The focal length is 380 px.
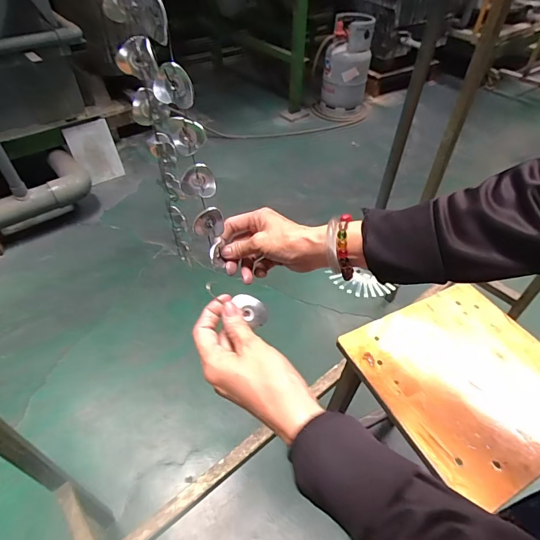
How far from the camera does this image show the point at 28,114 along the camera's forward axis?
1699 mm

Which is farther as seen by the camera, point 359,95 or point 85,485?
point 359,95

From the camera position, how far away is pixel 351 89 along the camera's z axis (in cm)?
246.9

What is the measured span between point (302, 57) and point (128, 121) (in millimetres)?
1175

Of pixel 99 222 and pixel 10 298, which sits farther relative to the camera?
pixel 99 222

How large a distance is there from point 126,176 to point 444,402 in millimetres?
1976

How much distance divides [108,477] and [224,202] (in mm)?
1201

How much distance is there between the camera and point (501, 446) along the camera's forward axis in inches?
20.25

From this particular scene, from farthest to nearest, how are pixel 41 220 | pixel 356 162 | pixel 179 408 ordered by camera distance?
pixel 356 162, pixel 41 220, pixel 179 408

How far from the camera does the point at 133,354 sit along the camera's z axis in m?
1.306

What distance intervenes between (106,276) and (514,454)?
4.633 ft

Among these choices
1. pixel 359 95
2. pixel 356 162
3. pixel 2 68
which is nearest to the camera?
pixel 2 68

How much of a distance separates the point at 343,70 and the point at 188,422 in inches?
86.49

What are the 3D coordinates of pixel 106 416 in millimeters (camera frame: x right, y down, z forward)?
(-503, 451, 1161)

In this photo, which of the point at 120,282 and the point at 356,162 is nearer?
the point at 120,282

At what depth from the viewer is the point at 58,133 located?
1817 millimetres

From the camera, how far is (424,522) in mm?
210

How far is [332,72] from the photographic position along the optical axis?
232.1cm

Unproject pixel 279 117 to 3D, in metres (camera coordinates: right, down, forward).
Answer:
(0.064, -1.038, 2.569)

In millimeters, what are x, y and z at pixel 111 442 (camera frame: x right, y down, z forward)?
(-464, 504, 1106)

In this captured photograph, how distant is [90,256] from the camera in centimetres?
162.4

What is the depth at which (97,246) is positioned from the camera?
5.434 ft

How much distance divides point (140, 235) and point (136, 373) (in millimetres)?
690
